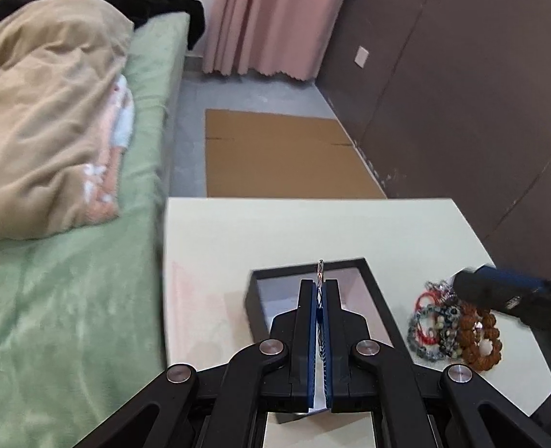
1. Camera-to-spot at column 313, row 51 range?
around 1465 mm
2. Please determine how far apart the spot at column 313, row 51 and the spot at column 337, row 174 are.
around 832 mm
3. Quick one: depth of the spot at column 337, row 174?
around 1162 mm
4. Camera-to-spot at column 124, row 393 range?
around 190 mm
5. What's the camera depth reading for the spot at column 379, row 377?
around 65 mm
